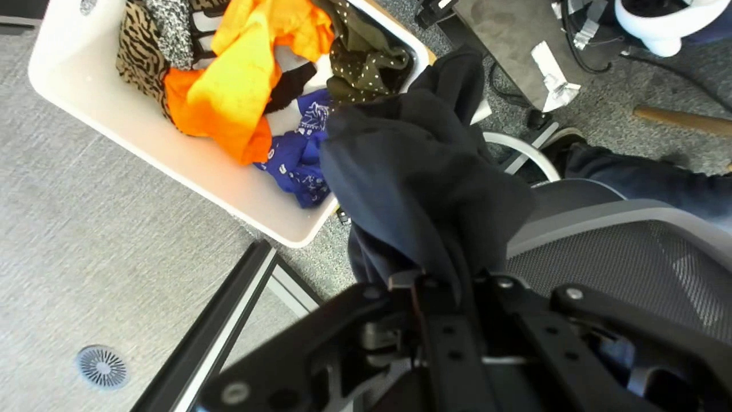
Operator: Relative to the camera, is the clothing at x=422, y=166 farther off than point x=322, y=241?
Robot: No
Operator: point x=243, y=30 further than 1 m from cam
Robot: No
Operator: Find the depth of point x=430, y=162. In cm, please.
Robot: 13.6
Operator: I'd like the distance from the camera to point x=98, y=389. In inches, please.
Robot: 71.4
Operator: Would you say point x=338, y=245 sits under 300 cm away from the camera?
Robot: Yes
